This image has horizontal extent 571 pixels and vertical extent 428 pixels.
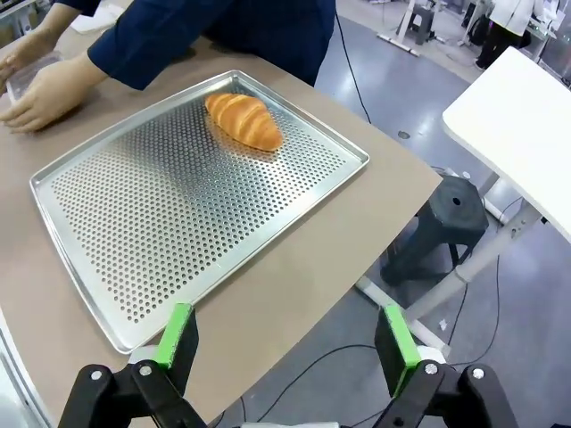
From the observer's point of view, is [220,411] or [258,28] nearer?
[220,411]

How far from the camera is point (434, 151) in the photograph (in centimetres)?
191.3

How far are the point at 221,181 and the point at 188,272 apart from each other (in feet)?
0.42

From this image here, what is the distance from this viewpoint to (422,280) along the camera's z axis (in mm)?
1356

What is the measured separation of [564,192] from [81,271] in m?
0.89

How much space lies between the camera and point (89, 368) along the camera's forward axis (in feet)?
0.27

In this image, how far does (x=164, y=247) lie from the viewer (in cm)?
34.3

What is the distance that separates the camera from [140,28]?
36.0 cm

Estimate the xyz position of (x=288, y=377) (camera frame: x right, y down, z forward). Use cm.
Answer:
(0.9, 57.3, 108.3)

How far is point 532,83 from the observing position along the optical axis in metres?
0.87

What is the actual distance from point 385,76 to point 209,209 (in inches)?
98.87

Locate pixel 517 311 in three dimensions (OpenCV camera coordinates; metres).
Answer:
(1.201, 0.474, 1.321)

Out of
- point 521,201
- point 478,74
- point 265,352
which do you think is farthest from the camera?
point 478,74

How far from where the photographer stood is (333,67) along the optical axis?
233.8 centimetres

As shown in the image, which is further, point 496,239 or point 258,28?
point 496,239

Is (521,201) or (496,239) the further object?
(521,201)

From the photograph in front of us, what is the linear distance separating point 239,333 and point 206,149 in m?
0.26

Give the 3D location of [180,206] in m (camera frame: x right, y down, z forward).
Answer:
(-0.127, -0.017, 0.376)

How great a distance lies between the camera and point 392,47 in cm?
281.8

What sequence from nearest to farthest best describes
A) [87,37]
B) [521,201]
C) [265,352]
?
[265,352] → [87,37] → [521,201]

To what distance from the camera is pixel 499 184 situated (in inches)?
70.20

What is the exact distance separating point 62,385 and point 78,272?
130mm

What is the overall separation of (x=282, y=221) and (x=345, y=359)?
0.96 metres
